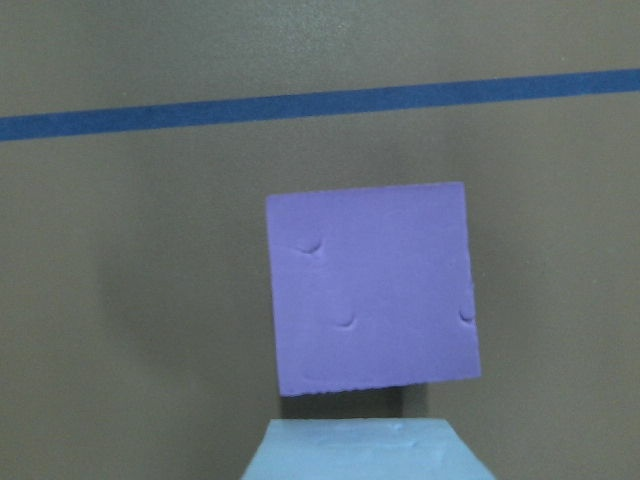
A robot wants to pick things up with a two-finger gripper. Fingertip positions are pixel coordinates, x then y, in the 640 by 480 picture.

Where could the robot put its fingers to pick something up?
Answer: [[246, 289], [473, 270]]

